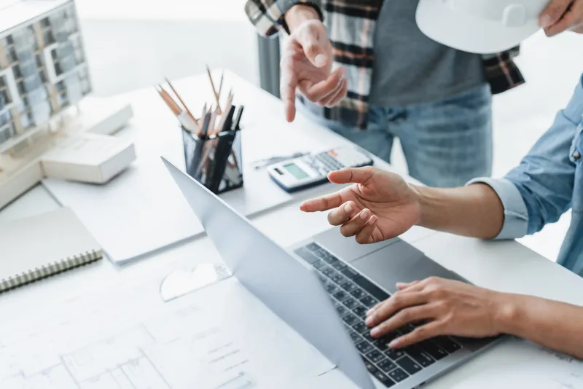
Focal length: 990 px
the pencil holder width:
0.09 metres
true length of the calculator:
0.14 metres
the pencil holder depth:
1.36 metres
